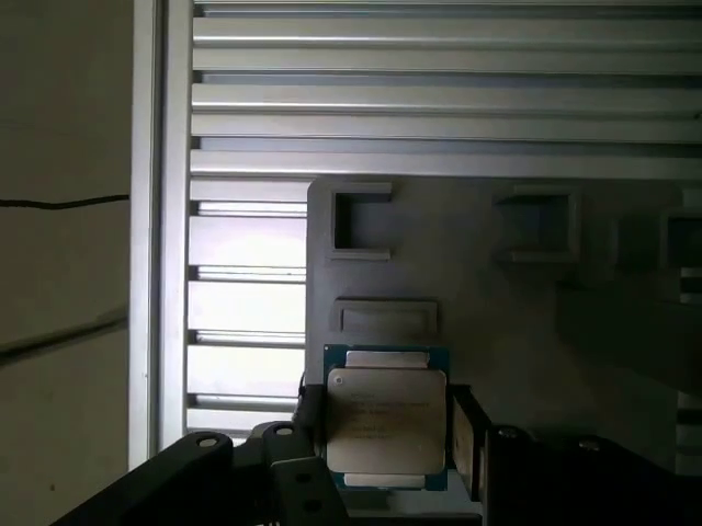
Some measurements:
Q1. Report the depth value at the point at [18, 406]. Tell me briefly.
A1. Roughly 114.4 cm.

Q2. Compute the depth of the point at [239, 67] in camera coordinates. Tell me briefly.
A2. Roughly 26.0 cm from the viewpoint.

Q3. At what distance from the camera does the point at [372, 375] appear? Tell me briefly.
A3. Estimated at 15.3 cm.

